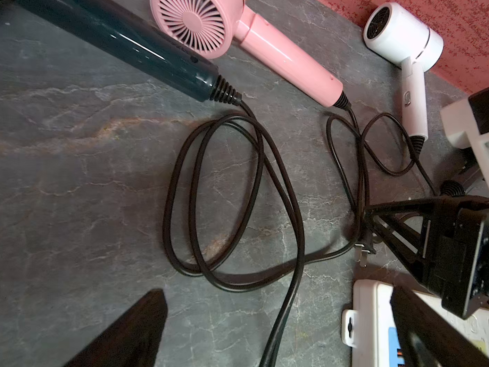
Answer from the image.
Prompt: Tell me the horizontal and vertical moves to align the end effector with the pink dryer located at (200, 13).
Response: left by 6.2 cm, up by 10.5 cm

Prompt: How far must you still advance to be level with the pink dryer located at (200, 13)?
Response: 15.4 cm

